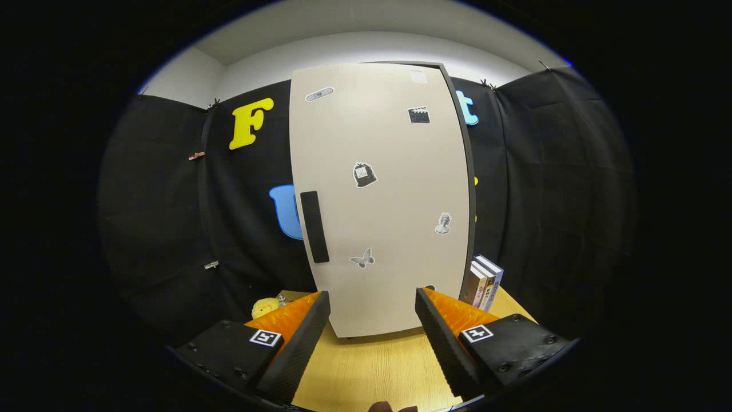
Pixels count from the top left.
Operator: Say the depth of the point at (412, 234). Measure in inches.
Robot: Its depth is about 14.3 in.
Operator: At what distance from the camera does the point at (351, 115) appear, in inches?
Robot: Roughly 12.3 in.
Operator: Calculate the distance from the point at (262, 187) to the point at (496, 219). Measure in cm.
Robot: It comes to 122.0 cm.
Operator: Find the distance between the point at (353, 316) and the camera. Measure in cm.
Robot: Close to 40.1 cm.
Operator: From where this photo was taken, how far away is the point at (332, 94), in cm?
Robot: About 30.0 cm from the camera.
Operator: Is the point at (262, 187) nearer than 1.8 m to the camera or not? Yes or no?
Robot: yes
